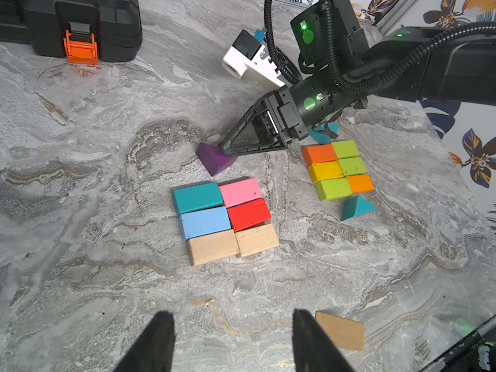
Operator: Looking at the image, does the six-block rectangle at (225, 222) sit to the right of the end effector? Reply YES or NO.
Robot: NO
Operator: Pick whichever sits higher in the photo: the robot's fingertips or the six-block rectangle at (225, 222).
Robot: the six-block rectangle at (225, 222)
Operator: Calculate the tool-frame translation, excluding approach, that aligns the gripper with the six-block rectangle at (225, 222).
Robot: left by 1.1 cm and down by 10.8 cm
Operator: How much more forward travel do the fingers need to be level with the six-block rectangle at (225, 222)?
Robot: 21.0 cm
